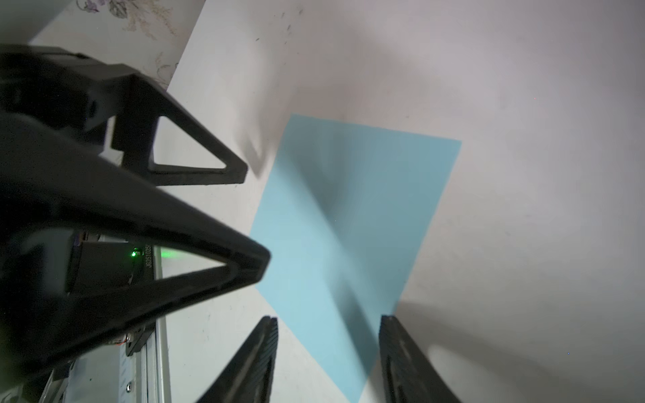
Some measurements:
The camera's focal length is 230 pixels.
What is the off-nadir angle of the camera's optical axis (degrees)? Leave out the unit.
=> 41
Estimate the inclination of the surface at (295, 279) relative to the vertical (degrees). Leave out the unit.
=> 87
